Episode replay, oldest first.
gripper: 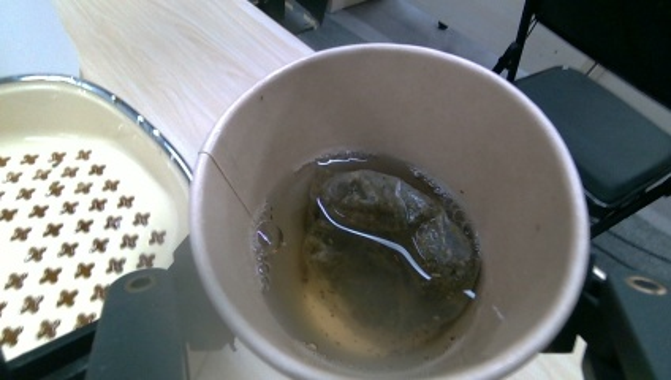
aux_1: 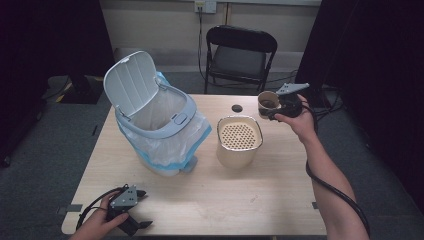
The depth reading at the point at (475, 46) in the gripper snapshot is 1732 millimeters.
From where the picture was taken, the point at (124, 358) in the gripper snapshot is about 50 millimeters away.
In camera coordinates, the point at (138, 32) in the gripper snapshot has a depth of 402 millimeters.
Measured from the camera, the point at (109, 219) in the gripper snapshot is 150 millimeters away.
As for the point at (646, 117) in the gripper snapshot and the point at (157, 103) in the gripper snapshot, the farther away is the point at (646, 117) in the gripper snapshot.
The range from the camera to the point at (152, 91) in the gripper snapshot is 348 millimeters.
